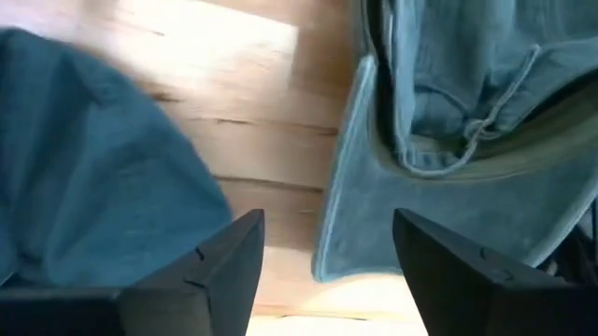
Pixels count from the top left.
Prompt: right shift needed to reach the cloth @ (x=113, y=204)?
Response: no

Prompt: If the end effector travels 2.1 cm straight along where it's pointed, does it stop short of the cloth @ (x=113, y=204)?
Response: yes

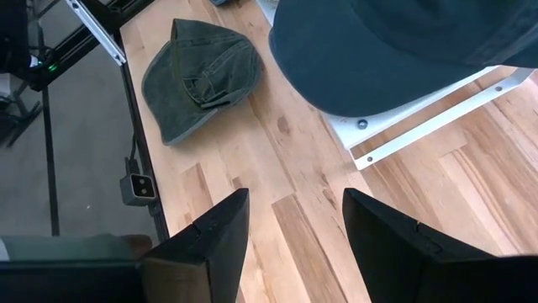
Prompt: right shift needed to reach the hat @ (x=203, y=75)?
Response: no

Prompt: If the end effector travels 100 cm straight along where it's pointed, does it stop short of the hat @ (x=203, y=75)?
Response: no

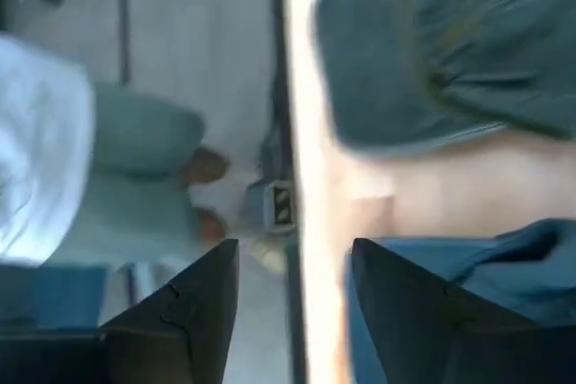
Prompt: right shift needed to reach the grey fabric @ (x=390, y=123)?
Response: yes

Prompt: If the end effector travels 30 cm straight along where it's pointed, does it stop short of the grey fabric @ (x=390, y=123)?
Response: no

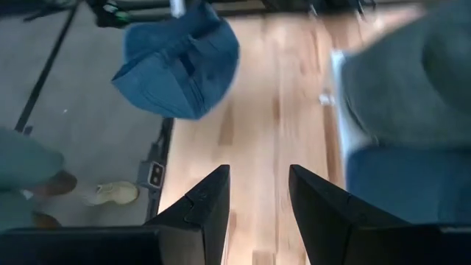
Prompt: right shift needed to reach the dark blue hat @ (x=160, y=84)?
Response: no

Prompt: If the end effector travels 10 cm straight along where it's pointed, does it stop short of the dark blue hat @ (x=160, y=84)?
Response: yes

